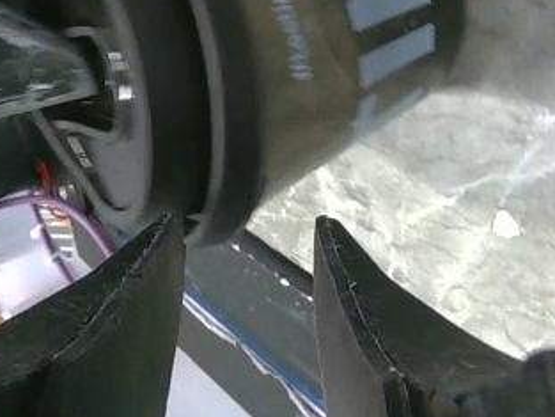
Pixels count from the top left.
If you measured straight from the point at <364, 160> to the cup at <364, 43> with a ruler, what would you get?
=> Close to 10.0 centimetres.
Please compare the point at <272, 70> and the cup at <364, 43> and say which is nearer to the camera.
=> The point at <272, 70>, by the look of it.
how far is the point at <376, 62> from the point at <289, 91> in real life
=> Approximately 3.5 centimetres.
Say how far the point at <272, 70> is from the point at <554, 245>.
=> approx 11.6 centimetres
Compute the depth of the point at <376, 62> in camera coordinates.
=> It's 17.2 centimetres away.
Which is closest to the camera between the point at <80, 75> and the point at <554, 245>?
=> The point at <80, 75> is nearer the lens.
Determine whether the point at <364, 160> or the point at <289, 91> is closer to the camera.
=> Pretty sure it's the point at <289, 91>.
